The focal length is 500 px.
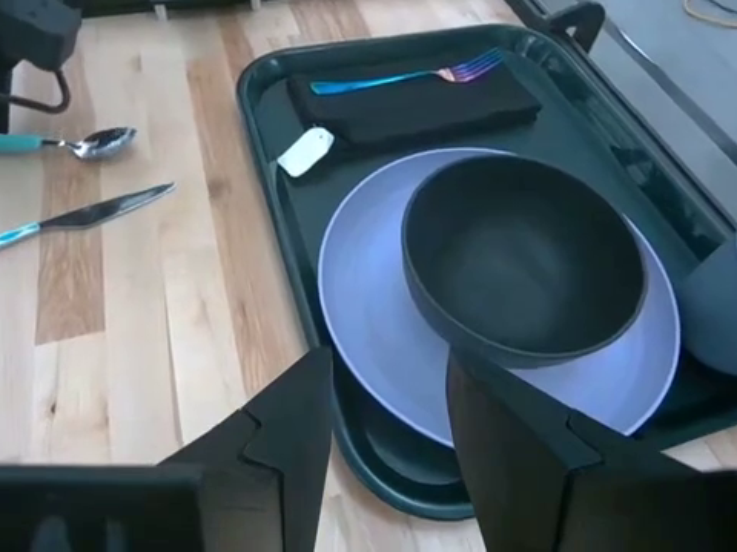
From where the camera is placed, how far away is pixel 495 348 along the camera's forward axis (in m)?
0.28

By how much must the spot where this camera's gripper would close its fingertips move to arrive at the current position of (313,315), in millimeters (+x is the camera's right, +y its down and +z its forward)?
(-43, 8, 234)

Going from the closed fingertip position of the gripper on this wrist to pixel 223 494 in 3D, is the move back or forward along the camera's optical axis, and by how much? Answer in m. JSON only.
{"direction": "back", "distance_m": 0.072}

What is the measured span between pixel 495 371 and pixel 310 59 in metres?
0.49

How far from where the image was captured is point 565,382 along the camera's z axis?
349 millimetres

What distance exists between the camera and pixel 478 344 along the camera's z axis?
0.923 feet

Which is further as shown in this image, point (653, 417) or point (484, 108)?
point (484, 108)

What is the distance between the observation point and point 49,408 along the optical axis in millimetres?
307

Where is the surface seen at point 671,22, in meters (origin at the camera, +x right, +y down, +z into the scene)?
(1.546, -1.299, 2.619)

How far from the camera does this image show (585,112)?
0.52m

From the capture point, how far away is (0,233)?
37.0 centimetres

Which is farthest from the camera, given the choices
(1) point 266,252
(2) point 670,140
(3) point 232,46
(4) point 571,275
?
(2) point 670,140

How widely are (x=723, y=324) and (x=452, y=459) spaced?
0.662ft

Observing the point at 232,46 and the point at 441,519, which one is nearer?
the point at 441,519

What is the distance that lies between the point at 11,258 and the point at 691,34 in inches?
123.50

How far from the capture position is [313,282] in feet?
1.22

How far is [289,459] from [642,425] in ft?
1.13

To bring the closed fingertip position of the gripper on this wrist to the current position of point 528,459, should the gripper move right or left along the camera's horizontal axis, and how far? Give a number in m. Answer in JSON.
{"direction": "right", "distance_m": 0.017}

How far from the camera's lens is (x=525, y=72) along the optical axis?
55.9cm

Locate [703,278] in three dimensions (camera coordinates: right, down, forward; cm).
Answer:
(23.2, 0.2, 35.5)

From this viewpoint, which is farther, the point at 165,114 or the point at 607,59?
the point at 607,59

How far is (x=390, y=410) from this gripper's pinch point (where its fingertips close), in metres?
0.20

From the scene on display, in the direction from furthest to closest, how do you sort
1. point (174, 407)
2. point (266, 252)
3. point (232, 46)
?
point (232, 46) → point (266, 252) → point (174, 407)

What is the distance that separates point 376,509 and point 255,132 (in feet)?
1.04

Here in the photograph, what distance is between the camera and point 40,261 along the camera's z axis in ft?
1.20

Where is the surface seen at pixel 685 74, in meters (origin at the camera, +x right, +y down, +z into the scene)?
(1.455, -0.929, 2.359)

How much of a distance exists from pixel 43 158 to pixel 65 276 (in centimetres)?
13.4
